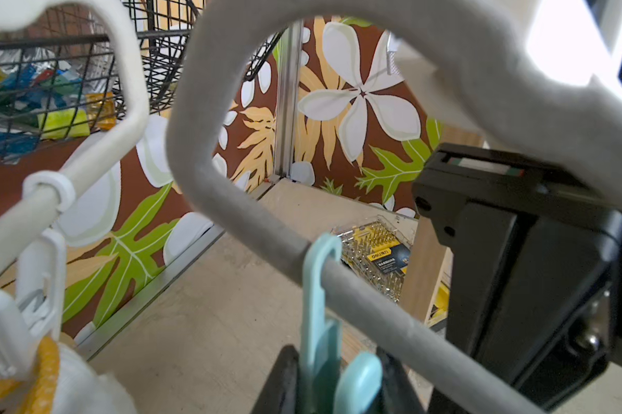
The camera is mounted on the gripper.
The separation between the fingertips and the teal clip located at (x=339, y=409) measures 23 mm.
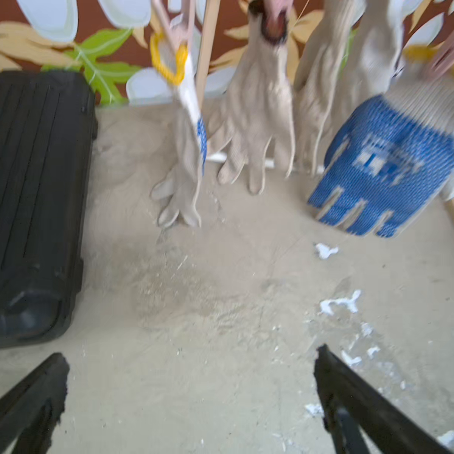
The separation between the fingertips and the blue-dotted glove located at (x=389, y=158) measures 286 mm.
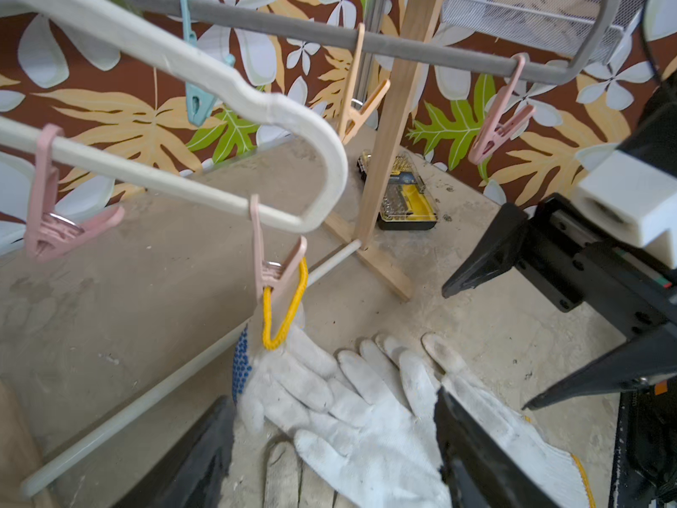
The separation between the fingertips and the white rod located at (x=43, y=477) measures 302 mm.
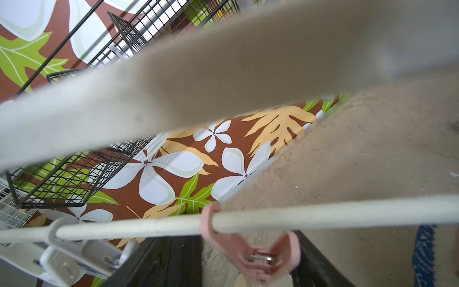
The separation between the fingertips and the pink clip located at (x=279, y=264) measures 32 mm.
